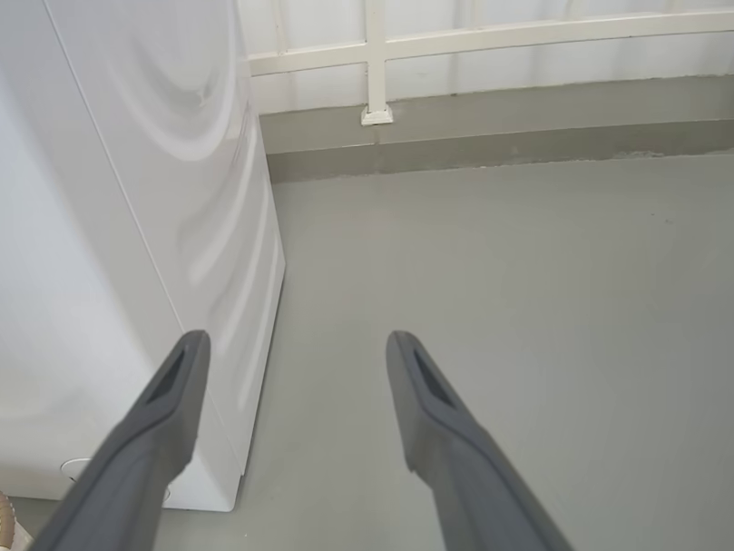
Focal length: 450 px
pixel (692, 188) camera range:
33.2 in.
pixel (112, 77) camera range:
8.9 in.
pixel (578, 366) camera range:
22.4 in.
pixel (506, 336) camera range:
24.0 in.
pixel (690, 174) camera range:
34.5 in.
